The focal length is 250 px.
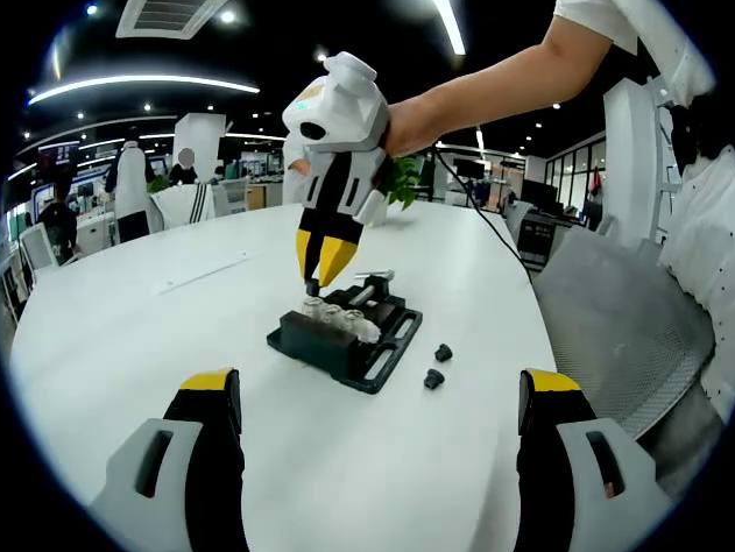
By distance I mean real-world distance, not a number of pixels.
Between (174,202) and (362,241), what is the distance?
0.82 meters

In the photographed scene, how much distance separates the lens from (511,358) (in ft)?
0.82

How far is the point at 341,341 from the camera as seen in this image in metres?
0.21

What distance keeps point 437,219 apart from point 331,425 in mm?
1117

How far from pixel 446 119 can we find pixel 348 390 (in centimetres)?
27.9

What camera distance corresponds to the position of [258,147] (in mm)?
4696

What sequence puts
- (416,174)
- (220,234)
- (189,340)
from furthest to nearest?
(416,174) → (220,234) → (189,340)

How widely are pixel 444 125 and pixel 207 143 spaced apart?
4634 millimetres

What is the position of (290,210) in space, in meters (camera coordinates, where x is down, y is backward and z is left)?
(-0.340, -1.207, 0.402)

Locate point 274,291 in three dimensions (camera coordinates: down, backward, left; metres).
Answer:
(0.026, -0.383, 0.152)

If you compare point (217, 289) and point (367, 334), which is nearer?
point (367, 334)

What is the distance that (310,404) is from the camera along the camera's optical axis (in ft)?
0.62

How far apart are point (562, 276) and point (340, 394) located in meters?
0.41

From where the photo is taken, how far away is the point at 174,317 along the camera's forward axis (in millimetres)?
276

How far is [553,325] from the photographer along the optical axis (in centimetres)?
29.5

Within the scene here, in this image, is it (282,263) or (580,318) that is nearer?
(580,318)

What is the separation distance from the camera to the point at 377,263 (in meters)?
0.52

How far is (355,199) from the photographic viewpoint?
202mm

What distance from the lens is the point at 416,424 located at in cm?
17.5

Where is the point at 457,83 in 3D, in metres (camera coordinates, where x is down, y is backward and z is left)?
(-0.195, -0.180, -0.089)

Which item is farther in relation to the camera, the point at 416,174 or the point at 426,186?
the point at 426,186

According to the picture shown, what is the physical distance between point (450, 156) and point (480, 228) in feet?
16.21

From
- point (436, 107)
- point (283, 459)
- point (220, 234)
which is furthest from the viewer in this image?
point (220, 234)
